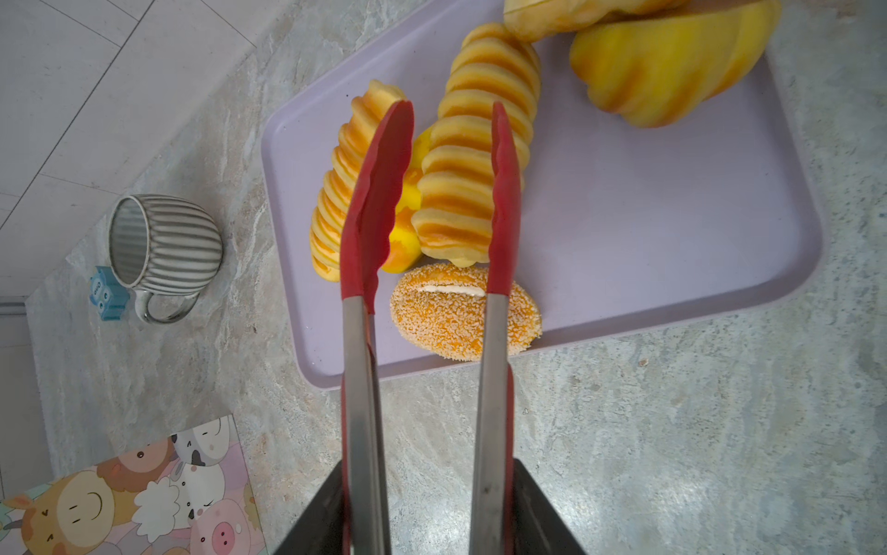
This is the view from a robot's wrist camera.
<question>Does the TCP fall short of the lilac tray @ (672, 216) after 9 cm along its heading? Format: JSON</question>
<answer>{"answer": true}</answer>
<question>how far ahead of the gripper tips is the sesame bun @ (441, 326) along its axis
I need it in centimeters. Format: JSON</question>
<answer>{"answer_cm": 11.2}</answer>
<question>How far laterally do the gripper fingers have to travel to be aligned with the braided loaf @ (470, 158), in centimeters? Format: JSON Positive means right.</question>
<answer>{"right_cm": 2.7}</answer>
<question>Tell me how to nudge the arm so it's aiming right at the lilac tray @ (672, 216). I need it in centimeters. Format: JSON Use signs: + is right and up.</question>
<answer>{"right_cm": 15.7, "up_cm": 4.3}</answer>
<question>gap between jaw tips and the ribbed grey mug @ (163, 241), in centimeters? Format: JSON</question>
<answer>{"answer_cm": 34.8}</answer>
